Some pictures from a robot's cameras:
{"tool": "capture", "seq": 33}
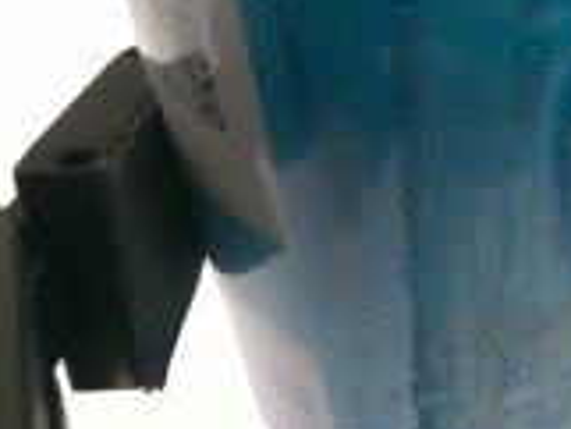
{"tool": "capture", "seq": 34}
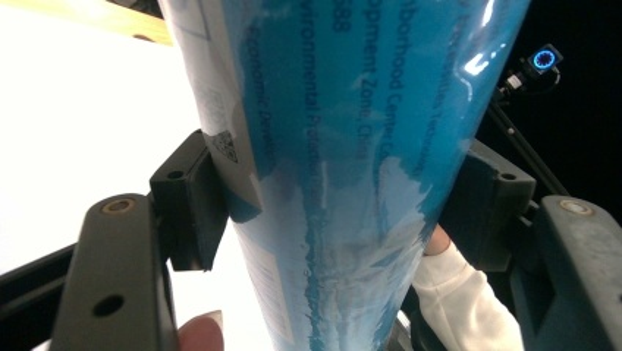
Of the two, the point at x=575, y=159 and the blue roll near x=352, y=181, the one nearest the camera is the blue roll near x=352, y=181.
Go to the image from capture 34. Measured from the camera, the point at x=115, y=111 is thirty-four centimetres away.
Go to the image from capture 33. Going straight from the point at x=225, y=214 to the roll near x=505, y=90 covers four centimetres.
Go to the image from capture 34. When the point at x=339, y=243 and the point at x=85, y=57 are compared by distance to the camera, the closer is the point at x=339, y=243.
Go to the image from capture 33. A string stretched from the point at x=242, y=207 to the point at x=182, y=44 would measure two centimetres.
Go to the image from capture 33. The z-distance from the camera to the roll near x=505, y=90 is six centimetres.
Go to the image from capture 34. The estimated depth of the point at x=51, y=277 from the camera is seven centimetres.
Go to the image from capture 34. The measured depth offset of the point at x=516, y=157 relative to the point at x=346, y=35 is one hundred two centimetres.
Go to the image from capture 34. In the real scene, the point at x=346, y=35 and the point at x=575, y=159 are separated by one hundred forty-nine centimetres, point to point.
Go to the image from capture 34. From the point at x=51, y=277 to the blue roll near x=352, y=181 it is seven centimetres.
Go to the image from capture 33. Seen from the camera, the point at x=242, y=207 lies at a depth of eight centimetres.
